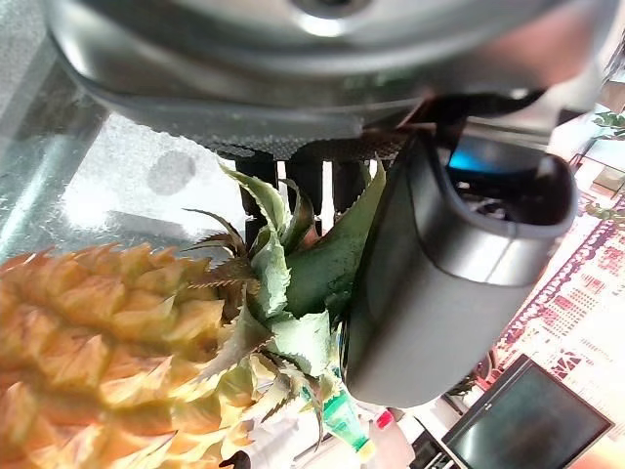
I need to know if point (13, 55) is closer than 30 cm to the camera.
yep
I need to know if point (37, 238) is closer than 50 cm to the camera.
yep
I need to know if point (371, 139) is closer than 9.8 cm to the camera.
yep
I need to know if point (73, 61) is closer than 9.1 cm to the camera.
yep
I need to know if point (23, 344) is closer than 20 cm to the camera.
yep
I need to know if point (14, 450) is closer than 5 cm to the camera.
nope
